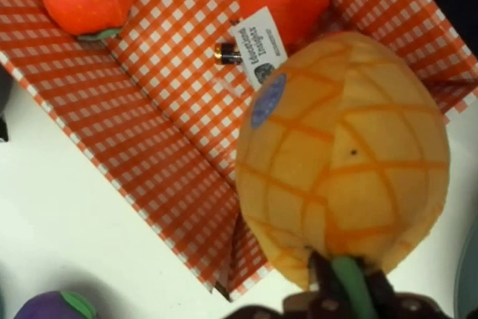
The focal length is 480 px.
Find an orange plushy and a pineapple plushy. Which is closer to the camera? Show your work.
Orange plushy: pixel (89, 7), depth: about 28.4 cm
Pineapple plushy: pixel (341, 167), depth: about 14.3 cm
Depths: 14.3 < 28.4
Answer: pineapple plushy
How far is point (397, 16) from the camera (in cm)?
25.0
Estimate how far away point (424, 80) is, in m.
0.273
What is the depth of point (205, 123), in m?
0.342
